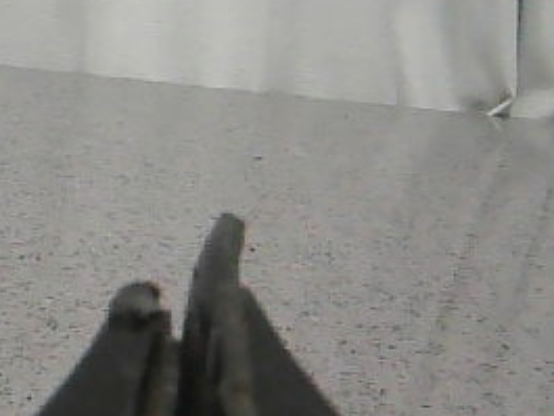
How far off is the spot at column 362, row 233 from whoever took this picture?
528 mm.

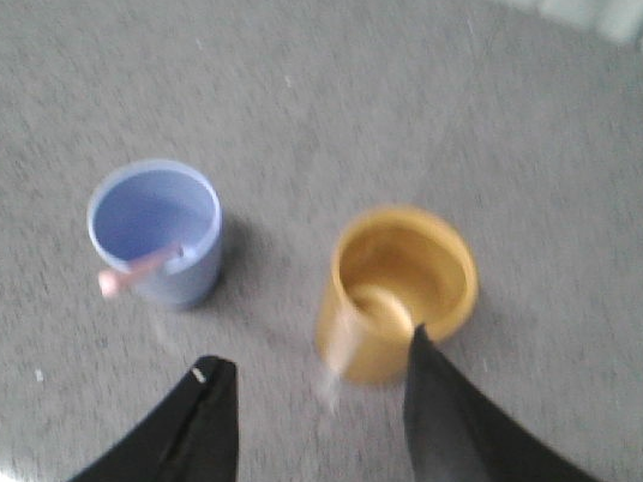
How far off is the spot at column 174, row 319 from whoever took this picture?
440 mm.

